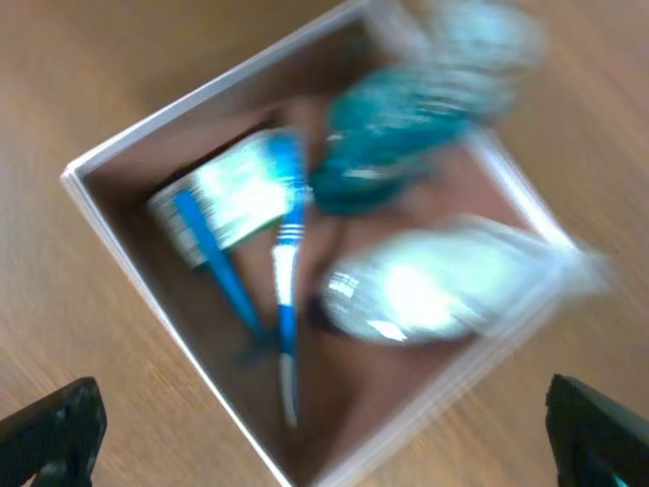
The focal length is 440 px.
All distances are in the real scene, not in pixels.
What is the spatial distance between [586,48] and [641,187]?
0.422 ft

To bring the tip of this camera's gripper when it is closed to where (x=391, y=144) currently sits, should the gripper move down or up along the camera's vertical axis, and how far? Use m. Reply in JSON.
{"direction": "up", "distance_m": 0.080}

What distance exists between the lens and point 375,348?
303 millimetres

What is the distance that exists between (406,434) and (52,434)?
262 mm

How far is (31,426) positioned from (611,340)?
0.379m

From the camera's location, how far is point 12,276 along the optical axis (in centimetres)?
27.0

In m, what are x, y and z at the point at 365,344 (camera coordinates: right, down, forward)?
(0.028, 0.069, 0.302)

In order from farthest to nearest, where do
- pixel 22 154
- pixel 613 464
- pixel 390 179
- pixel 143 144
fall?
1. pixel 22 154
2. pixel 390 179
3. pixel 143 144
4. pixel 613 464

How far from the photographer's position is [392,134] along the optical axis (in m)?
0.194

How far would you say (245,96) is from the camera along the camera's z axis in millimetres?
249

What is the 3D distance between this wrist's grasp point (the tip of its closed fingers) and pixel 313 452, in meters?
0.180

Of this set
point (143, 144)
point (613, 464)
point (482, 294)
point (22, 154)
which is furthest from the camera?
point (22, 154)

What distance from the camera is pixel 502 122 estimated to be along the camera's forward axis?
13.87 inches

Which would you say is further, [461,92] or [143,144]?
[143,144]

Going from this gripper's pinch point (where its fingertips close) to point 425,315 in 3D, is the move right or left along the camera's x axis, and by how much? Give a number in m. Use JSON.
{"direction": "right", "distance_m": 0.044}

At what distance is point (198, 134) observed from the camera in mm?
253

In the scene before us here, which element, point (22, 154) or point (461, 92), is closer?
point (461, 92)

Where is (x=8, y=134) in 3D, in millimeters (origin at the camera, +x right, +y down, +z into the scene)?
(-209, -72, 283)

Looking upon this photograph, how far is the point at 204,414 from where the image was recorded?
0.908 feet

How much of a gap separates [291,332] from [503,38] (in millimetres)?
205

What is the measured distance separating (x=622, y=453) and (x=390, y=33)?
9.43 inches

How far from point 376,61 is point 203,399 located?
24.2 cm

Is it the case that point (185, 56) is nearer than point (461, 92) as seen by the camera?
No

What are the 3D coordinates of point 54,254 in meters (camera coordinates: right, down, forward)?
(-0.173, 0.007, 0.276)

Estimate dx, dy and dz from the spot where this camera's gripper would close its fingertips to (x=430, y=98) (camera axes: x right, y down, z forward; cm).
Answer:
(4.5, -9.3, 8.3)

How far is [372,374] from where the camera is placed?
11.79 inches

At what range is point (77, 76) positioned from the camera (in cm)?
29.7
